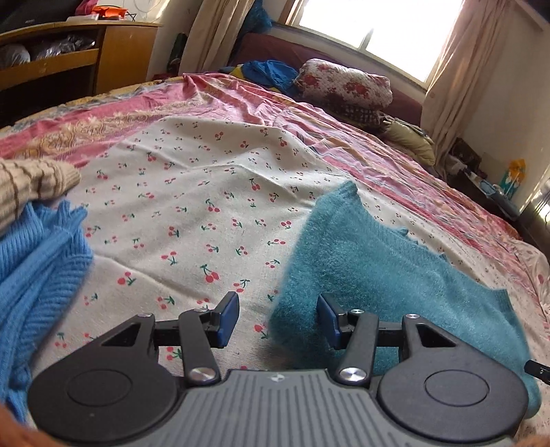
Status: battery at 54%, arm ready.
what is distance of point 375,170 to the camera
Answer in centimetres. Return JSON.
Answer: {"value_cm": 60.3}
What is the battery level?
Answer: 54%
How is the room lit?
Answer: Daylight from the window
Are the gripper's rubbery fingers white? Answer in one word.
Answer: Black
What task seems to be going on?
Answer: A gripper seems to be handling or folding clothes on a bed.
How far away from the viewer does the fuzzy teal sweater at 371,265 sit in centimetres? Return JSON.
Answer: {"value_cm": 21.8}
